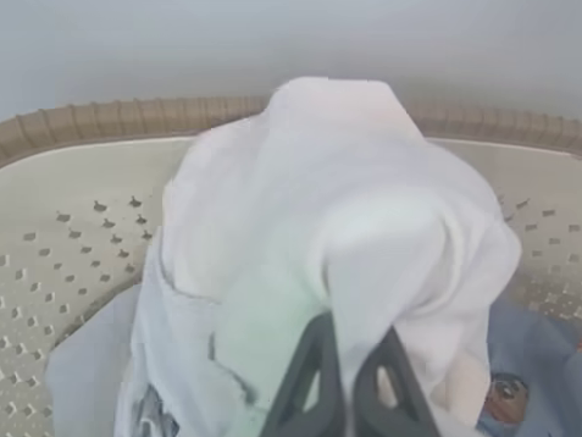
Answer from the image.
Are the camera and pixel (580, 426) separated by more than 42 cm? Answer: No
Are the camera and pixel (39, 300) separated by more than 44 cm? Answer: No
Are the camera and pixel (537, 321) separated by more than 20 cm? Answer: Yes
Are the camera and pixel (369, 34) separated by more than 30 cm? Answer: No
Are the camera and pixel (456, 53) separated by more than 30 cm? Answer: No
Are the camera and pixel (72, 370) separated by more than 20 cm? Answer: Yes
